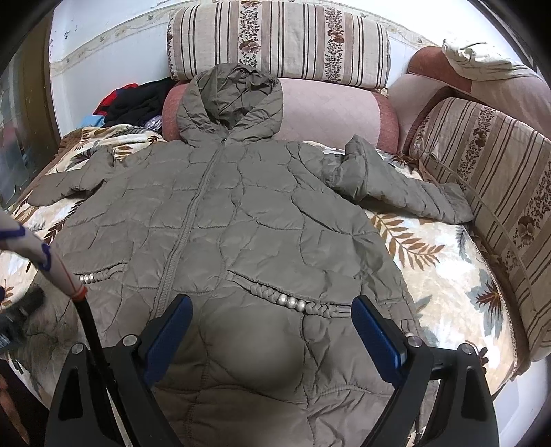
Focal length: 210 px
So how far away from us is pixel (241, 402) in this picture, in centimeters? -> I'd say 12.4 cm.
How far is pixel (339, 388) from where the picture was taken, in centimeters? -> Around 13.6 cm.
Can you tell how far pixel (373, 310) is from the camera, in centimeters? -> Depth: 8.9 cm.
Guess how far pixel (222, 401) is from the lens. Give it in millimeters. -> Its depth is about 122 mm.
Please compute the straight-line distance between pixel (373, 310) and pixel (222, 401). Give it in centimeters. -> Best guess: 12.8 cm.
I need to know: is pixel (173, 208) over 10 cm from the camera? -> Yes.
